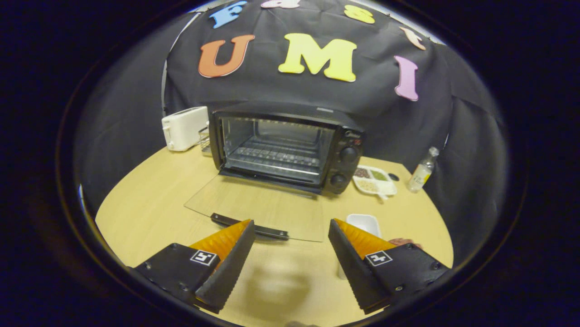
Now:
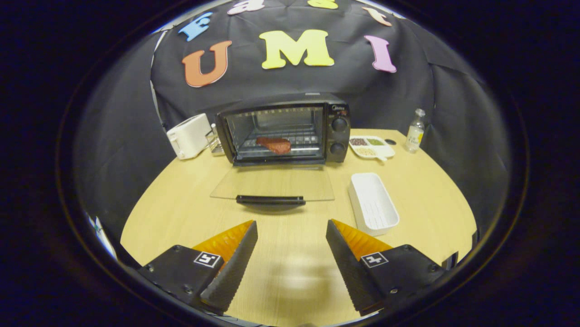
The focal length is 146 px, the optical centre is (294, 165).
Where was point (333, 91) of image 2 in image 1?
[346, 111]
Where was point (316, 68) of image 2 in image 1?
[335, 81]
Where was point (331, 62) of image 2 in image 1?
[352, 79]
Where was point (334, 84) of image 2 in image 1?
[349, 103]
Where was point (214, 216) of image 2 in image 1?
[186, 229]
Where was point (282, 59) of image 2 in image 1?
[302, 65]
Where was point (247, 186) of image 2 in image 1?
[228, 202]
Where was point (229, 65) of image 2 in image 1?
[245, 61]
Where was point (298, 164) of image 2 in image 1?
[291, 187]
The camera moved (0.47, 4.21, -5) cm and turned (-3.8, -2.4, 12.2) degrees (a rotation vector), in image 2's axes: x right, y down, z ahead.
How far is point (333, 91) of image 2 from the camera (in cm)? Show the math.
Same point in image 1: (346, 111)
Lens distortion: too large to triangulate
Depth ≈ 62.2 cm
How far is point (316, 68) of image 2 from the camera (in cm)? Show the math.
Same point in image 1: (335, 81)
Lens distortion: too large to triangulate
Depth ≈ 55.7 cm
